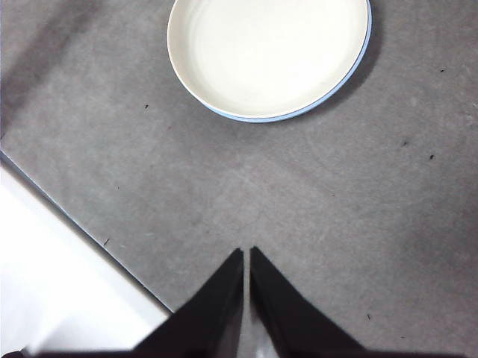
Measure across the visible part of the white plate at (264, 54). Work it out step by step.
True span ≈ 19.0 cm
Edges: (170, 61), (360, 61)
Span in the image = 360 − 170 = 190 px
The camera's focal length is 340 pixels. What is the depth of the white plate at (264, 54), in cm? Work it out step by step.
Depth = focal length × true span ÷ span in the image = 340 × 19.0 ÷ 190 = 34.0 cm
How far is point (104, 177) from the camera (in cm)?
38.3
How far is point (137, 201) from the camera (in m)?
0.364
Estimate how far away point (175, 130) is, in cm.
37.5
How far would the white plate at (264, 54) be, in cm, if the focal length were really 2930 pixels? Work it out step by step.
Depth = focal length × true span ÷ span in the image = 2930 × 19.0 ÷ 190 = 293.0 cm
